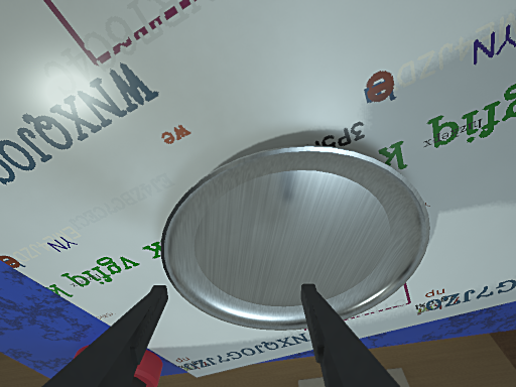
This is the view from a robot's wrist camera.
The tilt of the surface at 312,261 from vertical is 90 deg.
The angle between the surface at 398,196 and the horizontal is 24 deg.
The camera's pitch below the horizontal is 55 deg.
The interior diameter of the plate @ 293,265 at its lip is 0.165 metres.
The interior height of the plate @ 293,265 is 0.010 metres.
